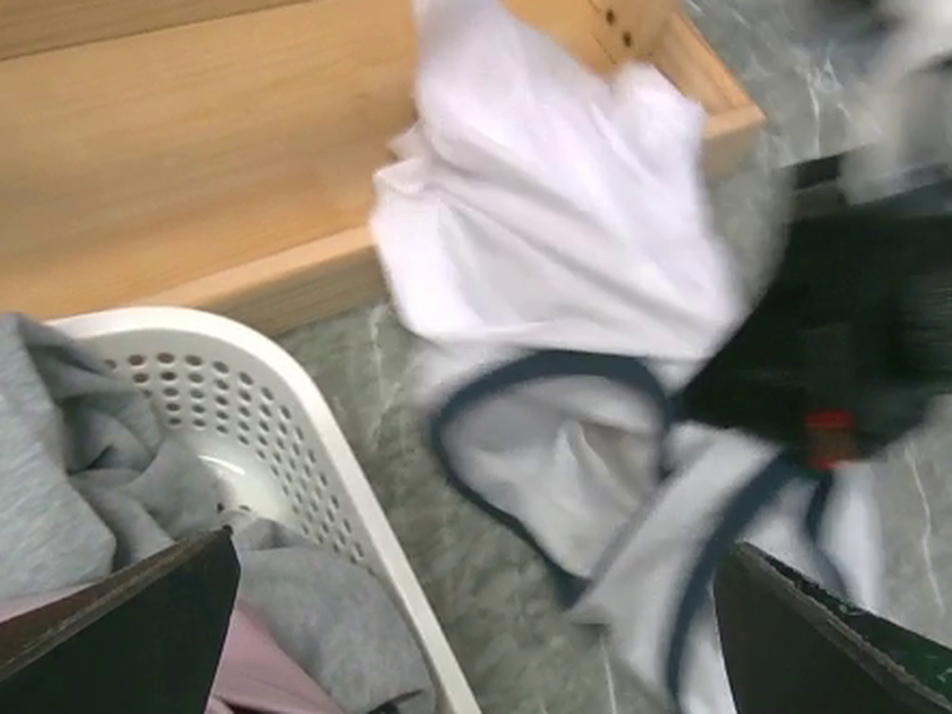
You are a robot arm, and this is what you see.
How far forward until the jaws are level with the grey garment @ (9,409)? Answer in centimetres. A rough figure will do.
approx. 11 centimetres
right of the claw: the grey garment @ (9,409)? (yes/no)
no
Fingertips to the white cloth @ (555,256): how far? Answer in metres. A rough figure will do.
approx. 0.32 metres
